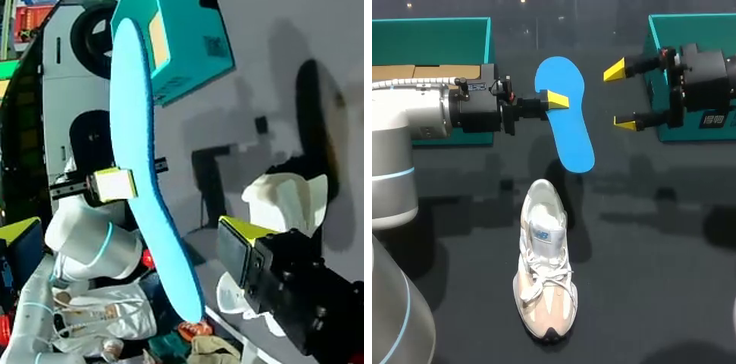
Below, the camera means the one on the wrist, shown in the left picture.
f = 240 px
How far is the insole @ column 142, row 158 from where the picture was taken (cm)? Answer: 16.1 cm
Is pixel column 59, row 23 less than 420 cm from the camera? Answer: yes
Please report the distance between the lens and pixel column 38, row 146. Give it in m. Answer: 2.291 m
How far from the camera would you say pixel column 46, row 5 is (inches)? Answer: 188.2 in
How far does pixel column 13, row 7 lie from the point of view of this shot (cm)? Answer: 453.1 cm
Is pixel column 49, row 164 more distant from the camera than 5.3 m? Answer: no
